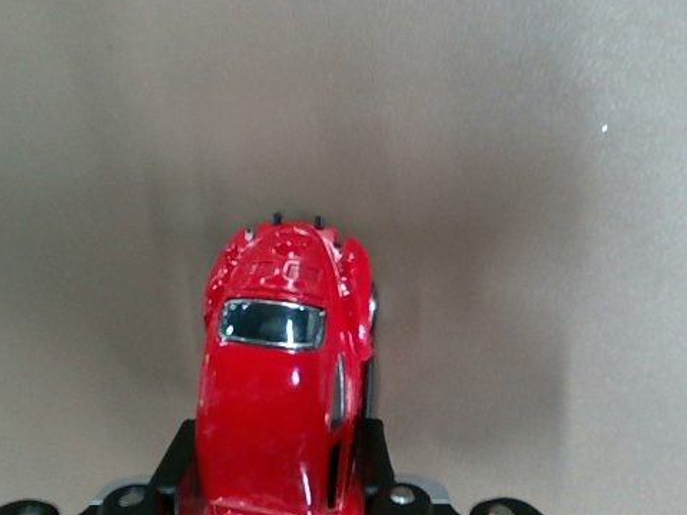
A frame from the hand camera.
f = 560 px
viewer distance to the point at 318,291 (centimetres) = 13
closest to lens, the point at 591,216 or the point at 162,509 = point at 162,509
distance camera to the point at 12,369 (centimetres) = 21
measured depth of the point at 349,20 (centimetres) = 14
line length the point at 591,216 to the point at 556,75 (centimetres) = 4
the point at 556,75 distance from viewpoint (centimetres) = 14
camera-to-point at 478,478 distance (centimetres) = 17
